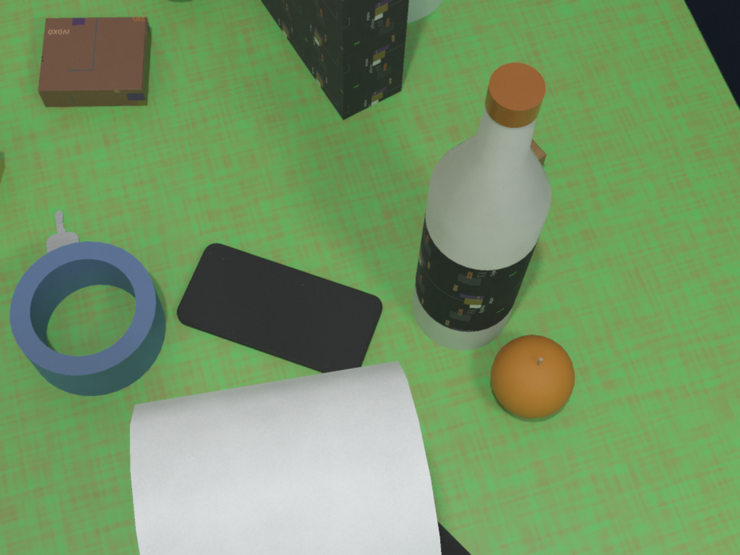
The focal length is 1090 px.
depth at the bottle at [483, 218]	64.8 cm
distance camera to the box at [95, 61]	90.0 cm
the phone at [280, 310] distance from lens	83.3 cm
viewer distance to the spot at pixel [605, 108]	92.3 cm
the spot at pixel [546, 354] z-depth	77.4 cm
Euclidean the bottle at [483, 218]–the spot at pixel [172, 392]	29.7 cm
